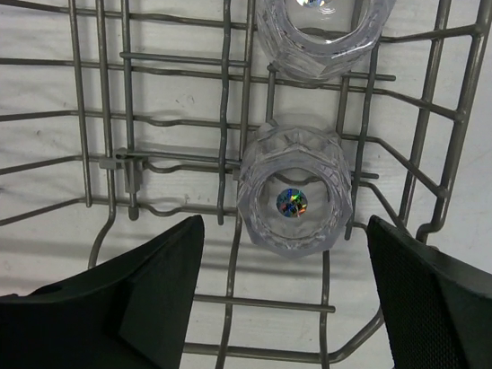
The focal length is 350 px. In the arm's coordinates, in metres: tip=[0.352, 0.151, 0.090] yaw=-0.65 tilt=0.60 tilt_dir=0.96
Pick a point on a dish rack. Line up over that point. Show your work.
Dish rack: at (132, 162)
Where the gripper would land: (282, 214)
Offset right in the picture ≈ -0.096 m
Offset up in the picture ≈ 0.005 m
Picture right, in the arm's axes = (cos(yaw), sin(yaw)) = (cos(-0.65), sin(-0.65)) = (0.796, -0.605)
Picture up, in the arm's axes = (-sin(yaw), cos(yaw)) = (0.605, 0.796)
Move = offset right × picture right + offset up × picture up = -0.096 × (0.796, -0.605) + 0.005 × (0.605, 0.796) = (-0.073, 0.062) m
New position = tip + move = (0.352, 0.151) + (-0.073, 0.062) = (0.279, 0.213) m
Distance to move = √((-0.073)² + 0.062²) = 0.096 m
Lined up already (within 0.02 m)? 0.096 ≥ 0.02, so no
